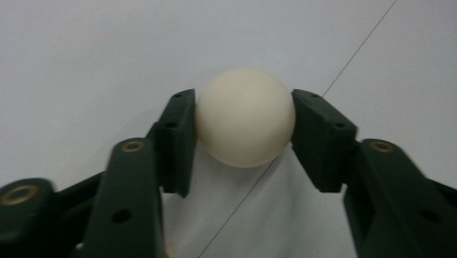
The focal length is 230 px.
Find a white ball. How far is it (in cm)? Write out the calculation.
Pixel: (245, 110)
Edges: (195, 118), (294, 118)
Span in pixels = 294 − 195 = 99 px
Actual span ≈ 3.7 cm
Distance from the camera = focal length × actual span / span in pixels = 230 × 3.7 / 99 = 8.6 cm
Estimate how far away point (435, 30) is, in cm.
14.7
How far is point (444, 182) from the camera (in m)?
0.12
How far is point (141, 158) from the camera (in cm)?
6.9
